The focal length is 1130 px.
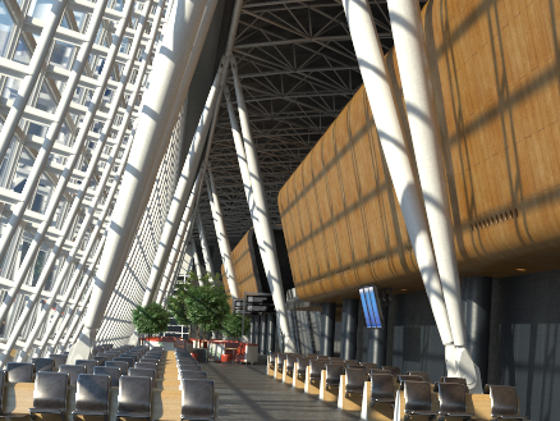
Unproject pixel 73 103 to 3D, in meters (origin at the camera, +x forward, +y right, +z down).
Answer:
(20.11, -3.68, -1.91)

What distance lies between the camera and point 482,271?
24374 mm

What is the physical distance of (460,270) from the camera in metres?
24.4

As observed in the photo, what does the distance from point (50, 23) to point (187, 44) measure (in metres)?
9.40

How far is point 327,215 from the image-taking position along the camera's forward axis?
3809cm

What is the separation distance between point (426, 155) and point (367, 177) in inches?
335

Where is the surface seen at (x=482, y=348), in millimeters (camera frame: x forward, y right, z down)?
(25667, 4532, 3122)

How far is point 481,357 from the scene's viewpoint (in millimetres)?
25631

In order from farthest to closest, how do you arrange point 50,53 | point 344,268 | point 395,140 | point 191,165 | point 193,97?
point 193,97
point 191,165
point 344,268
point 395,140
point 50,53

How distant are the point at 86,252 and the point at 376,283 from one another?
10.5m

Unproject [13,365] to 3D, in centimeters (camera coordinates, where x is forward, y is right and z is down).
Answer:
(1710, -413, 239)

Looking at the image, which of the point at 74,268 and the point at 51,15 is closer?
the point at 51,15

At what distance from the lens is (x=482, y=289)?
25794 millimetres

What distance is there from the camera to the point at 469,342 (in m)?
25.7

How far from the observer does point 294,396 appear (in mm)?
27885

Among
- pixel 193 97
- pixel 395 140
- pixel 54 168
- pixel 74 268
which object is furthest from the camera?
pixel 193 97

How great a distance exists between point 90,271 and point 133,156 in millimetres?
7057

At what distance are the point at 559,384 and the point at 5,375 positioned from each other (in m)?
11.6

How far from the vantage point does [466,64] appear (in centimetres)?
2015

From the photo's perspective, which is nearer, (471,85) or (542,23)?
(542,23)

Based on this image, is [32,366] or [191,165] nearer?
[32,366]

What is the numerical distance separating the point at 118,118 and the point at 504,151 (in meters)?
14.6

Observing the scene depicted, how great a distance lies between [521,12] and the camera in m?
17.1
